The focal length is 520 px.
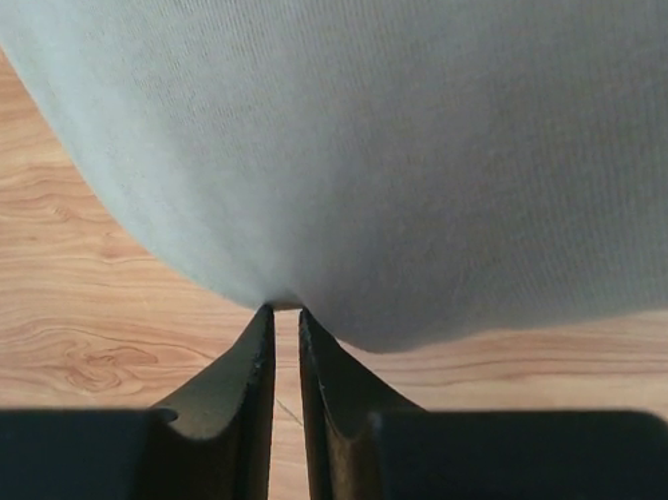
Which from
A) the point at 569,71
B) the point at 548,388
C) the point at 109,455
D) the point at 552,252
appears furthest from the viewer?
the point at 548,388

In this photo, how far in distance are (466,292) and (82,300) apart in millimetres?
172

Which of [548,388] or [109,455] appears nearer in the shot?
[109,455]

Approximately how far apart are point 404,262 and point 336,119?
0.04 meters

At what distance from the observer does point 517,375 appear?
158mm

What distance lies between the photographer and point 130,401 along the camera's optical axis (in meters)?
0.26

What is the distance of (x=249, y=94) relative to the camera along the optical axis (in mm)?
140

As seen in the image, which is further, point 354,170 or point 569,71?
point 354,170

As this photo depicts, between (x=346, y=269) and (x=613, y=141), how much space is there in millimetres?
76

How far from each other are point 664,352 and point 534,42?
0.09 m

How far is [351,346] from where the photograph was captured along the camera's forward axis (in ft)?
0.59

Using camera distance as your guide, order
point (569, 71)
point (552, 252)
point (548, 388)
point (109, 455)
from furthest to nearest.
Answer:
point (548, 388)
point (552, 252)
point (569, 71)
point (109, 455)

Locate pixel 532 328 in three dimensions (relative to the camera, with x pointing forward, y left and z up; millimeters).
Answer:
(147, -54, -21)

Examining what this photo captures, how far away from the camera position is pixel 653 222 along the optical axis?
12.4 centimetres

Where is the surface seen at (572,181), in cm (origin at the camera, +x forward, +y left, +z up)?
(12.5, -5.5, 1.6)

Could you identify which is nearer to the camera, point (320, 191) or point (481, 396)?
point (320, 191)

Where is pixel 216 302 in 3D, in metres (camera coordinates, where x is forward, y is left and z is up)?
(0.194, 0.045, -0.020)

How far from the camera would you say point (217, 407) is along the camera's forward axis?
78 mm

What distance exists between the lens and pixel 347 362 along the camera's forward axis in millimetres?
101

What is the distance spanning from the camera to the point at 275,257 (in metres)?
0.17

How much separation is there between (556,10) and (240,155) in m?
0.09

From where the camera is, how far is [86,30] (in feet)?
0.48

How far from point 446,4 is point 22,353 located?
0.28 metres
